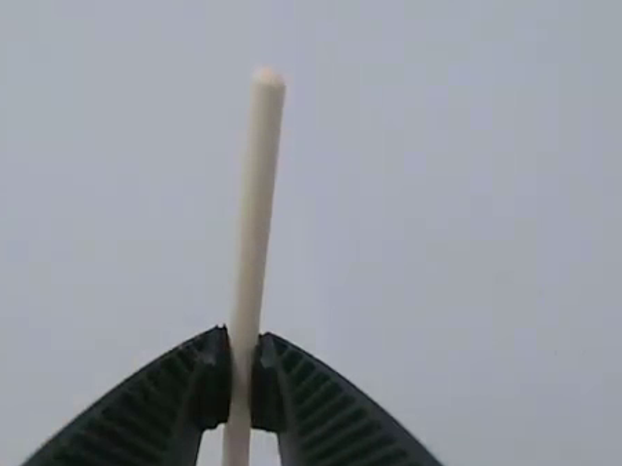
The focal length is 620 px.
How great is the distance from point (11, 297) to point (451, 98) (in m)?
0.32

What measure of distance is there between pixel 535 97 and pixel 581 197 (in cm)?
7.0

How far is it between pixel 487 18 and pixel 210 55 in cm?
18.4

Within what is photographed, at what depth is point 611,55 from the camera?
39.6cm

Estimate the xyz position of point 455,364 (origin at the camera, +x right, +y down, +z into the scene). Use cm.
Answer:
(9.2, 8.4, 40.3)

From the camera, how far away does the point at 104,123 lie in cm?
41.5

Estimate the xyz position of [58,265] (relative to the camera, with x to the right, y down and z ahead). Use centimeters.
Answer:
(-16.9, 2.2, 41.2)

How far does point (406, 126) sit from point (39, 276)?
264 millimetres

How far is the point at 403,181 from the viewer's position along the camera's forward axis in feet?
1.34

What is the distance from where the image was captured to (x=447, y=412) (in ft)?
1.32

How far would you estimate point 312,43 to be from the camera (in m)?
0.41

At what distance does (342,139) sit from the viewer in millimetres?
415

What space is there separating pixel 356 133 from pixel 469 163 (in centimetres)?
7.6

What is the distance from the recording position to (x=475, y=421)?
1.322 feet

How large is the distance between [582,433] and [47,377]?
1.137 ft

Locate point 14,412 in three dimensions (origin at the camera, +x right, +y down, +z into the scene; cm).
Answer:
(-19.6, 11.9, 40.7)

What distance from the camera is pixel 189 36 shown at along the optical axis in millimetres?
415

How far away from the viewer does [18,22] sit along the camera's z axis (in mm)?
415
